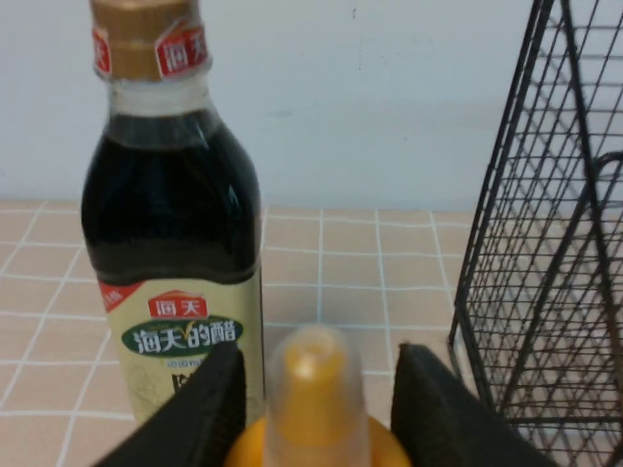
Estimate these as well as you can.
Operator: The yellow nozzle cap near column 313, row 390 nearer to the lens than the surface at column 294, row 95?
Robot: yes
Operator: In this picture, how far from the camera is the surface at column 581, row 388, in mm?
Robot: 360
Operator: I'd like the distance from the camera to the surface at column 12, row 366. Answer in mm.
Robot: 370
